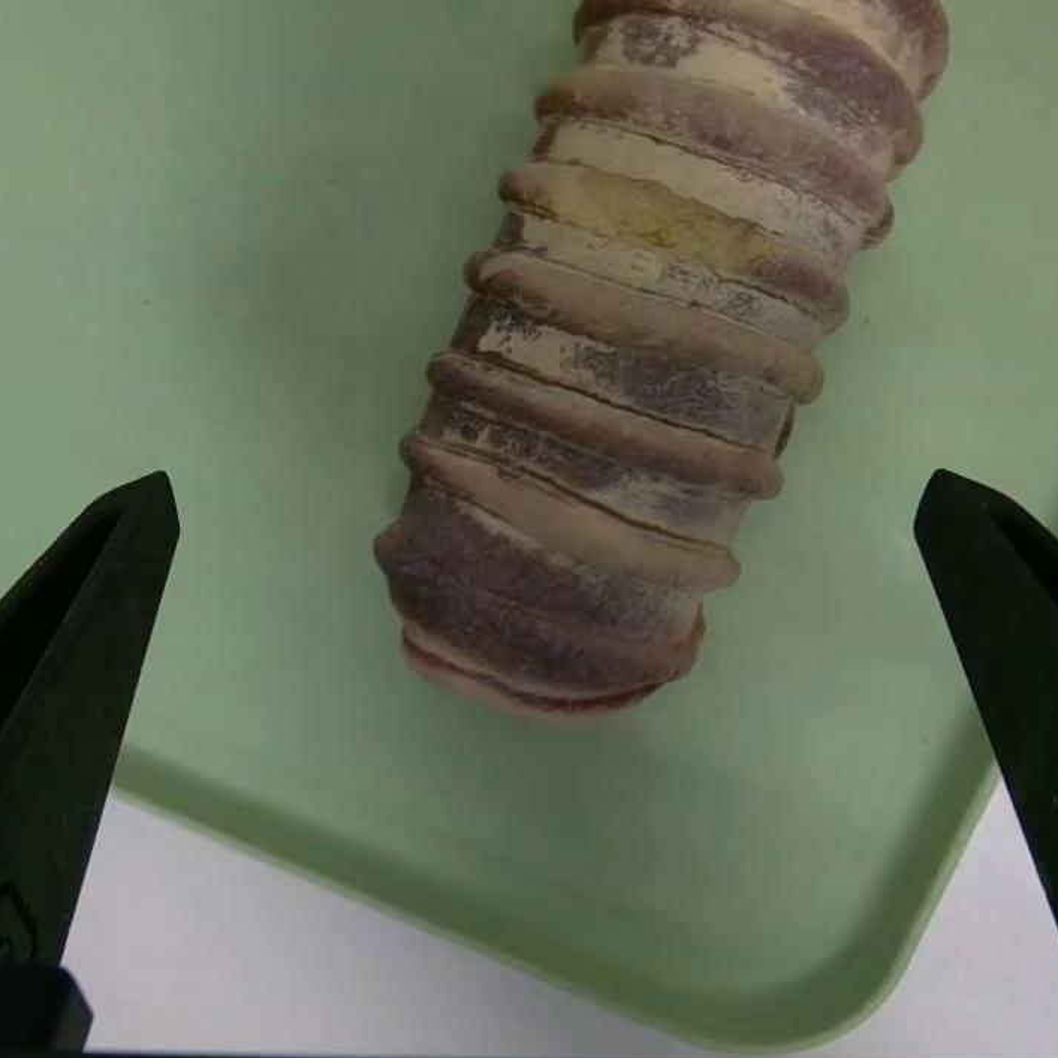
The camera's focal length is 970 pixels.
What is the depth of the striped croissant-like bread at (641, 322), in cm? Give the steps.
Actual size ≈ 6.3 cm
Edges: (480, 254), (814, 395)
Apparent size = √((814 − 480)² + (395 − 254)²) = 363 px
Depth = focal length × actual size ÷ apparent size = 970 × 6.3 ÷ 363 = 16.8 cm
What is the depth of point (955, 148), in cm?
18.5
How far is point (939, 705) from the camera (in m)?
0.201
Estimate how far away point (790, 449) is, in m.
0.199
